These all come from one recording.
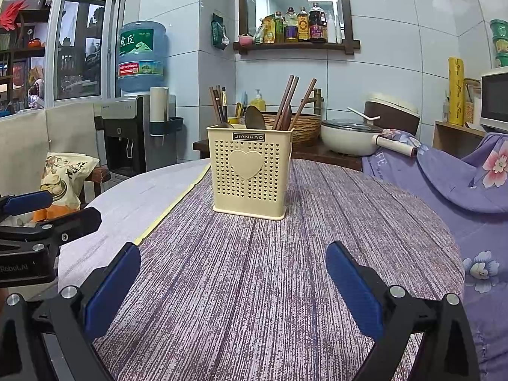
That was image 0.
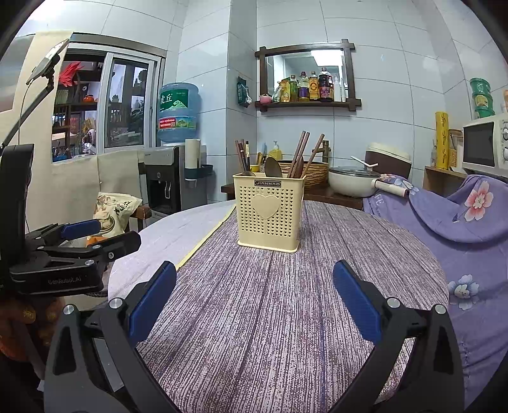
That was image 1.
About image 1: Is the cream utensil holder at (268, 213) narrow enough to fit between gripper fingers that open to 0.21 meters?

yep

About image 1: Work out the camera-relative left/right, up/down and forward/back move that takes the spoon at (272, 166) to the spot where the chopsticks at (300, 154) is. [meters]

right by 0.061 meters, up by 0.028 meters, back by 0.010 meters

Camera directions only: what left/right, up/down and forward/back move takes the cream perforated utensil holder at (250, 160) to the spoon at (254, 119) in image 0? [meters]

right by 0.011 meters, up by 0.077 meters, forward by 0.036 meters

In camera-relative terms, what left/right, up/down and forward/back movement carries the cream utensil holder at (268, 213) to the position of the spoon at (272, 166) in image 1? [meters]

right by 0.011 meters, up by 0.098 meters, forward by 0.031 meters

